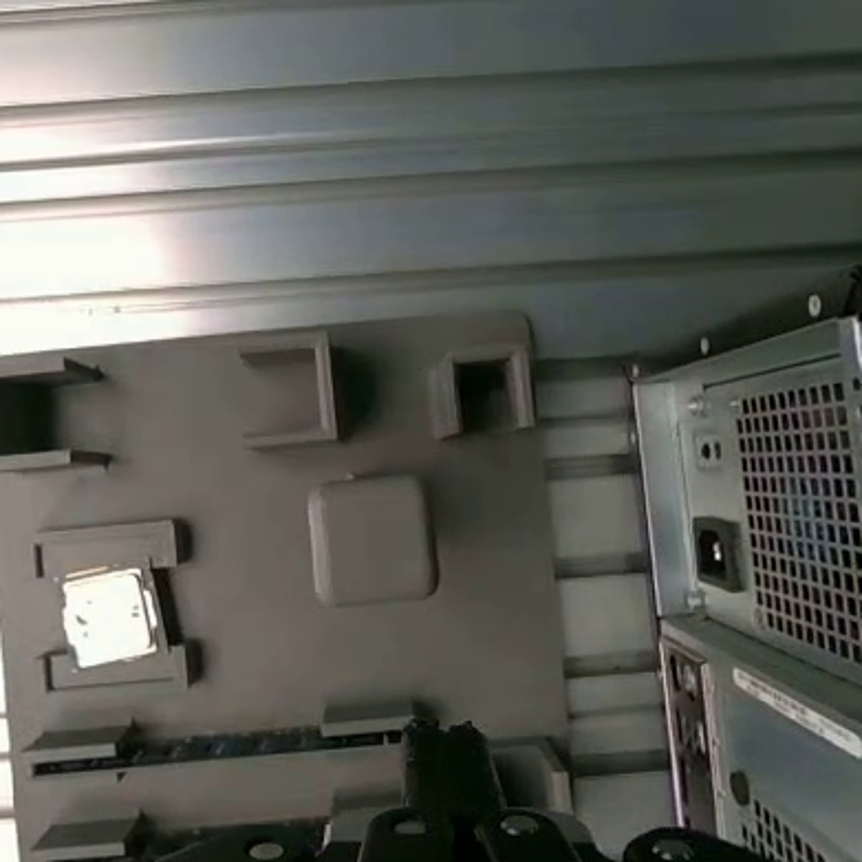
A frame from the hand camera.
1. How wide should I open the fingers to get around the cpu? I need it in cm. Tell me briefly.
Something like 3.5 centimeters.
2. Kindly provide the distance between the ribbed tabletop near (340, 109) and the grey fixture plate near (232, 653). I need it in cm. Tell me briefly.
Best guess: 22.3 centimeters.
